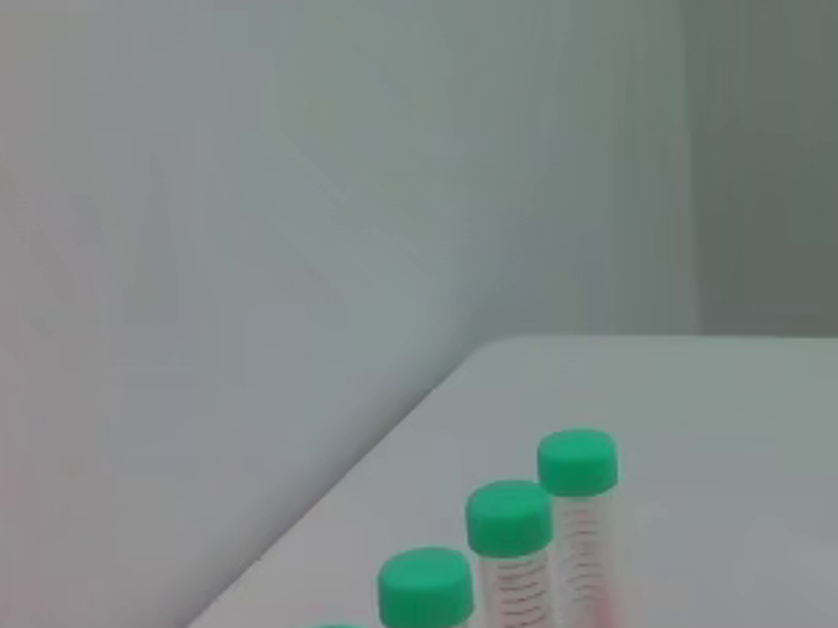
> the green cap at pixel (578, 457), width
0.019 m
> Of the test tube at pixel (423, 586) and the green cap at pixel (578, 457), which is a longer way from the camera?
the green cap
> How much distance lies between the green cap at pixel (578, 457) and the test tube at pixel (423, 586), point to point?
0.064 m
